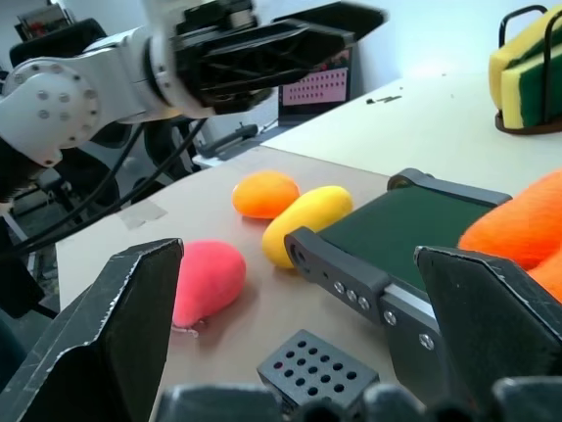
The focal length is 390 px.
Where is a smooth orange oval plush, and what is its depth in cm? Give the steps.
Pixel: (265, 193)
Opposite edges: (244, 215), (284, 174)
Apparent size = sqrt((284 - 244)**2 + (215 - 174)**2) = 57 px
Physical size ~ 6.5 cm
Distance from the camera = focal length * physical size / apparent size = 390 * 6.5 / 57 = 44.5 cm
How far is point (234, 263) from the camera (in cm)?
32.0
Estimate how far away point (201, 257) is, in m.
0.32
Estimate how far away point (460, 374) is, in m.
0.08
